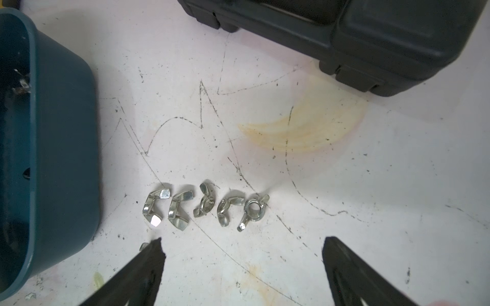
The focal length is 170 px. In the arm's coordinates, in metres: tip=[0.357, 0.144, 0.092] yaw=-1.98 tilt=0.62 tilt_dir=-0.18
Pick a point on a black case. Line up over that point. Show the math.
Black case: pixel (385, 43)
Spot straight below the gripper: (255, 217)
Gap right in the image ≈ 0.087 m
Gap up in the image ≈ 0.112 m
Image right, in the arm's axes = (cos(yaw), sin(yaw)) = (cos(-1.98), sin(-1.98)) = (-0.398, -0.917)
Image up, in the arm's axes = (-sin(yaw), cos(yaw)) = (0.917, -0.398)
Move = gap right · image right + gap up · image up = 0.087 · (-0.398, -0.917) + 0.112 · (0.917, -0.398) = (0.068, -0.124) m
New position = tip + move = (0.357, 0.144) + (0.068, -0.124) = (0.425, 0.020) m
Distance to move = √(0.068² + (-0.124)²) = 0.141 m
Lined up before moving (within 0.02 m)? 0.141 ≥ 0.02, so no
